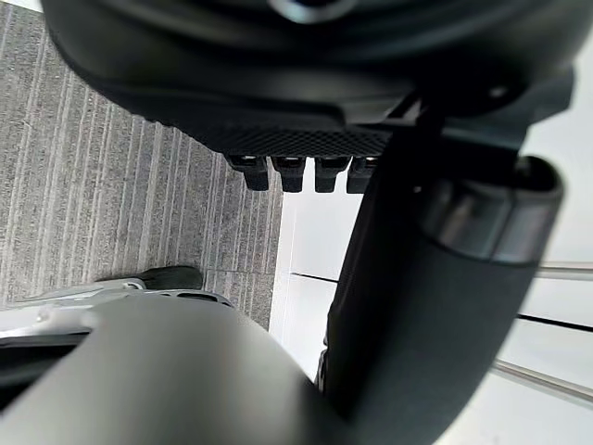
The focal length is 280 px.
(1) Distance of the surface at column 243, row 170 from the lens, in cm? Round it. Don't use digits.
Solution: Thirteen centimetres.
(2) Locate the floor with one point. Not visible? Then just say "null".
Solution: column 110, row 186
